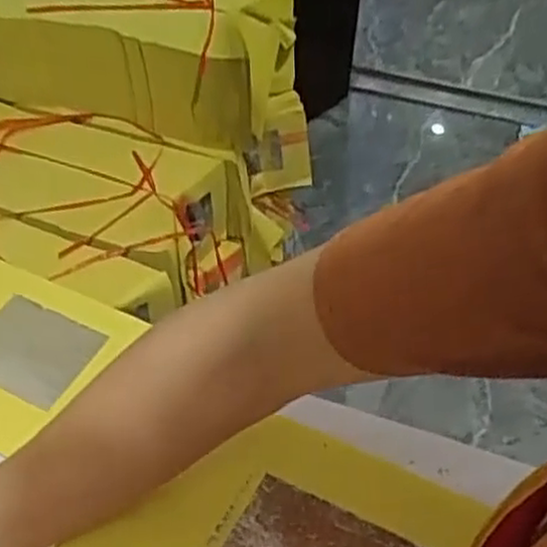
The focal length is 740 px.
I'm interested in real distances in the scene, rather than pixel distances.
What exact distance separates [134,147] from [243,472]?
37.66 inches

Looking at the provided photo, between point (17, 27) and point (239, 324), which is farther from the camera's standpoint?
point (17, 27)

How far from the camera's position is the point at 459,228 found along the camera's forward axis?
0.268 meters

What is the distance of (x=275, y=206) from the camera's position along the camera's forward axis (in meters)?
1.506

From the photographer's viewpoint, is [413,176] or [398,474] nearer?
[398,474]

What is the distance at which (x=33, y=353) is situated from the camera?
605 millimetres

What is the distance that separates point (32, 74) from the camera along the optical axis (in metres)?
1.333

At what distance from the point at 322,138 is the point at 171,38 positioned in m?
1.352

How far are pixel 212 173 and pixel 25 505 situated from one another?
0.948 m

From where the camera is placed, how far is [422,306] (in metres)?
0.280

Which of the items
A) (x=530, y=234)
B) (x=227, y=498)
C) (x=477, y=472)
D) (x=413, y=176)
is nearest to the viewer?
(x=530, y=234)

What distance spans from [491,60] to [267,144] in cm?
158.8

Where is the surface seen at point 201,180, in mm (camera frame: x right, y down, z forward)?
(-120, -146, 1248)

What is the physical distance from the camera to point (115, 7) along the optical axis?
4.042 ft

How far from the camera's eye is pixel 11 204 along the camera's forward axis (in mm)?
1160

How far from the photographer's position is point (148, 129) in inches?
50.46

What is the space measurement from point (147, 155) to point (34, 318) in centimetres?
68.2

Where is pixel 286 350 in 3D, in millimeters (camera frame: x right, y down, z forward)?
(5, 34, 324)

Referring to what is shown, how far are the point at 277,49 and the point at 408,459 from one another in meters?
0.836

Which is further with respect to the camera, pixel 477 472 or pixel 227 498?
pixel 477 472

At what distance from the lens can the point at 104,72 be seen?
4.146 feet

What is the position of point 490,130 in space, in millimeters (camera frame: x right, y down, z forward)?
(638, -408, 2395)

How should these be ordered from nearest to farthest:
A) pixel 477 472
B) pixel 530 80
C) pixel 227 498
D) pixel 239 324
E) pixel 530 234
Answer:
pixel 530 234, pixel 239 324, pixel 227 498, pixel 477 472, pixel 530 80
